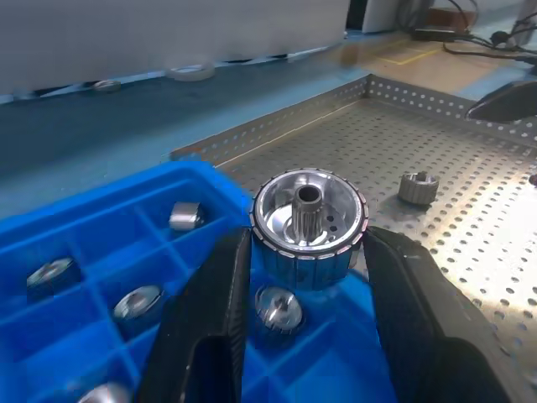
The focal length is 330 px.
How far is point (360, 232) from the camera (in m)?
0.101
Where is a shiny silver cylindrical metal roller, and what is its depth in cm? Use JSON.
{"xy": [418, 188], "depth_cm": 32.2}
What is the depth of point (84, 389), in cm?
16.1
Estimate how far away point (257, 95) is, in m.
0.571
